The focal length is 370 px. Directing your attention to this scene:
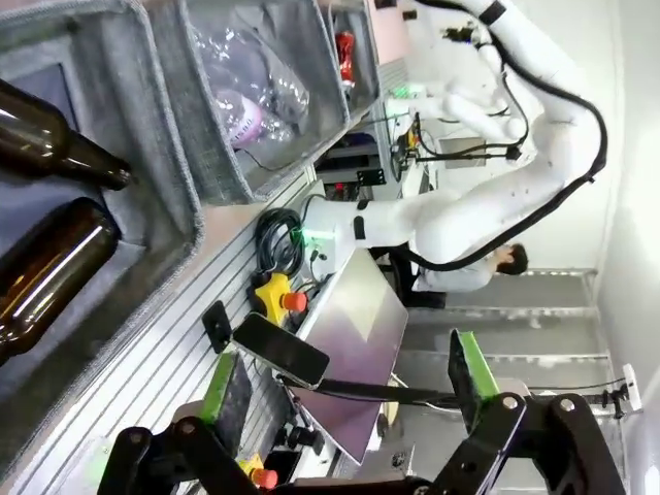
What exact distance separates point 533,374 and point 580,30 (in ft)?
9.651

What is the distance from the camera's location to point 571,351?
287.2 cm

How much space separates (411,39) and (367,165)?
1408 millimetres

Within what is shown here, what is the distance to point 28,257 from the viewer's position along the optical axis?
0.633 feet

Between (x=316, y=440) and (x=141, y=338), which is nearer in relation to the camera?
(x=141, y=338)

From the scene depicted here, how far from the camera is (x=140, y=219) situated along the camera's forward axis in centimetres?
30.8

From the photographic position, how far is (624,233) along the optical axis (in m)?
2.659

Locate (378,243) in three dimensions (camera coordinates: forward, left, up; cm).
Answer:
(87.6, -11.5, 2.3)

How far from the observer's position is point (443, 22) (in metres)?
2.441

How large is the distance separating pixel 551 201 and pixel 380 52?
1.324 metres

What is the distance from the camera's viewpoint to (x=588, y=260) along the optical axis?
3.320 meters

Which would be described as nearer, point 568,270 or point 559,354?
point 559,354

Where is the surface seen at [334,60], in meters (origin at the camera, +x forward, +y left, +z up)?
(0.494, -0.006, 0.281)

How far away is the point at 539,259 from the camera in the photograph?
3561mm

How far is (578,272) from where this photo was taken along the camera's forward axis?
3.441 m

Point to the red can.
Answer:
[345, 53]

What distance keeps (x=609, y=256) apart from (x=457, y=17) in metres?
2.678

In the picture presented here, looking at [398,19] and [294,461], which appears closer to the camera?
[294,461]
